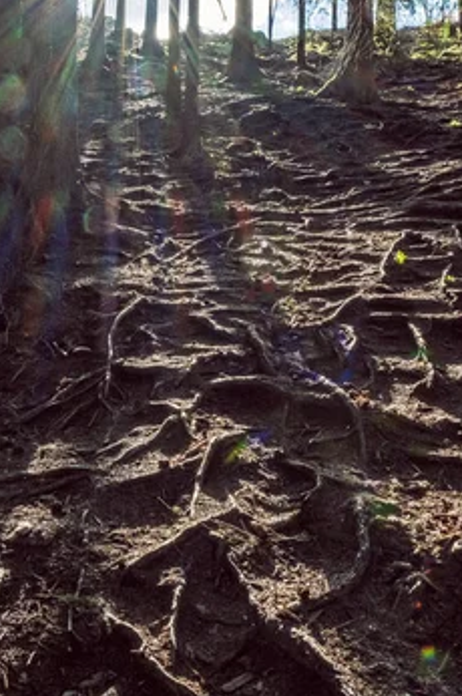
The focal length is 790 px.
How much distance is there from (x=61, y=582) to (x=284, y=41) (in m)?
31.2

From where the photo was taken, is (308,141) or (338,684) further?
(308,141)

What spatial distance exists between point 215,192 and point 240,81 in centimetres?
913

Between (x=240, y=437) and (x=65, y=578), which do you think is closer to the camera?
(x=65, y=578)

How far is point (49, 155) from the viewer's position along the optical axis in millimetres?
8315

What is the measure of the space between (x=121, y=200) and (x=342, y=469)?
698cm

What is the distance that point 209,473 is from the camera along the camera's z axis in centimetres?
496

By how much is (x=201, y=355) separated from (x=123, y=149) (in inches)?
339

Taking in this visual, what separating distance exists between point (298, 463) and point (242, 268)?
3995 mm

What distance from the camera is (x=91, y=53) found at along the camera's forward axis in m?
21.1

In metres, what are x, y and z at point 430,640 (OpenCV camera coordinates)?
(0.92, 1.33, 3.70)

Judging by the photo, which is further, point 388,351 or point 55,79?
point 55,79

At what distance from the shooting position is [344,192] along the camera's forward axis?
1108 centimetres

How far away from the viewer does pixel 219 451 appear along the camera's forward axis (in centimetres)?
515

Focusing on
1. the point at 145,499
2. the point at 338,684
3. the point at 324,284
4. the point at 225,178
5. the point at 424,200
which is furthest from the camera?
the point at 225,178

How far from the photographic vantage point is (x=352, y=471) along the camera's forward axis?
4.95m

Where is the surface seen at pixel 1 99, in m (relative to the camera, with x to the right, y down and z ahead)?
(-2.10, -2.27, 7.19)

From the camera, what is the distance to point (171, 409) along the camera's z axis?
5.71 meters

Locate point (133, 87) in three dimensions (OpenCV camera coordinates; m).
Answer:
(-2.52, -6.75, 20.19)

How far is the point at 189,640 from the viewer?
3.76 meters

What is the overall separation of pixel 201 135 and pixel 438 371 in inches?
373

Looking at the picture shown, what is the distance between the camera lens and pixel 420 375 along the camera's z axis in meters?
6.05

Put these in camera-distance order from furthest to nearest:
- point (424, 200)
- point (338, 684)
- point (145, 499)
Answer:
1. point (424, 200)
2. point (145, 499)
3. point (338, 684)
